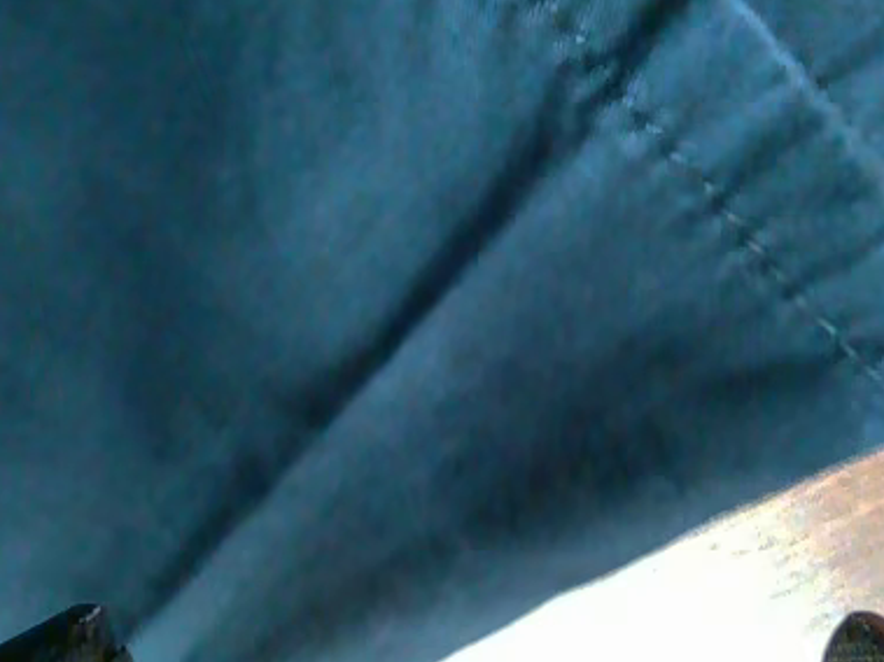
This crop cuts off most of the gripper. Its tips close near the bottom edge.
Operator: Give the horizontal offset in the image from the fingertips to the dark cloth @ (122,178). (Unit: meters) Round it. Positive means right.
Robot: -0.04
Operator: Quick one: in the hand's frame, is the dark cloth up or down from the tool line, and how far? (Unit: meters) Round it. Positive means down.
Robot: -0.05
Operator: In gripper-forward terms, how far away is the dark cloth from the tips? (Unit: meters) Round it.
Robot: 0.02
